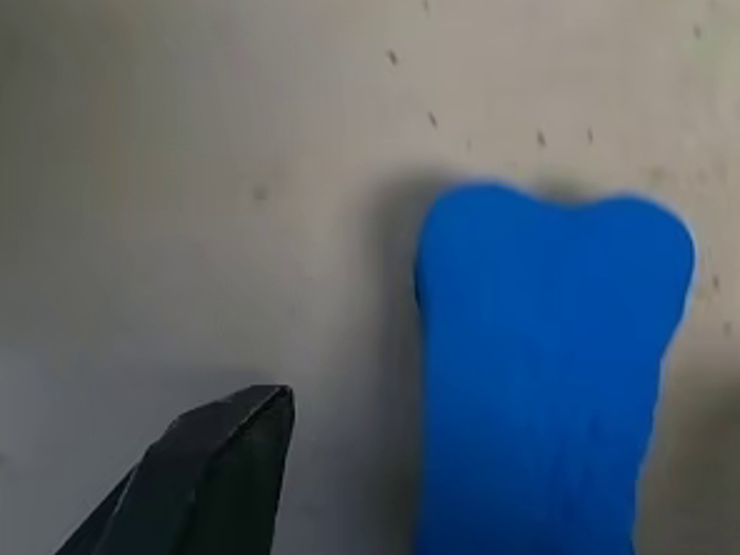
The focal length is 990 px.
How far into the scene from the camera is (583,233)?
0.120 meters

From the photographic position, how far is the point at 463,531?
0.405 feet

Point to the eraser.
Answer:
(538, 471)

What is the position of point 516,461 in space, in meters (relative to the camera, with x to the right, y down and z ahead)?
(0.018, 0.023, 0.122)

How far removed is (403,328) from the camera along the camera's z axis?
139mm

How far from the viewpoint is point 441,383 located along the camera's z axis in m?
0.122

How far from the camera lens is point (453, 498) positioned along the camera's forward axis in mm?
123

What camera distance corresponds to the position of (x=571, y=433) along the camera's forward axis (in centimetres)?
12.1

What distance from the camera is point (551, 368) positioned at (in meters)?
0.121

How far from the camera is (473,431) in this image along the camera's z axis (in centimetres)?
12.2
